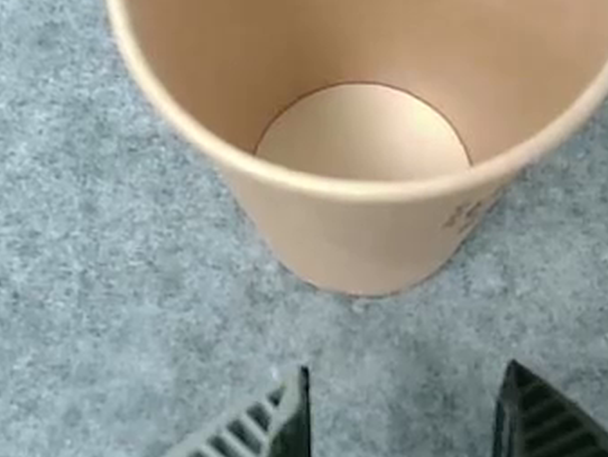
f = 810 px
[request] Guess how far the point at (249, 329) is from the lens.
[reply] 18.8 cm
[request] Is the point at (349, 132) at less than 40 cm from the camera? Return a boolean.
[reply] true
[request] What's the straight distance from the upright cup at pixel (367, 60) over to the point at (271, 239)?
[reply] 5.5 cm
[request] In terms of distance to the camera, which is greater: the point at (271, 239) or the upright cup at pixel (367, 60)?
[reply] the upright cup at pixel (367, 60)
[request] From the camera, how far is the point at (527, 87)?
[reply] 15.3 cm
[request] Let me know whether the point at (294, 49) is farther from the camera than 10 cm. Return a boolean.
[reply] true
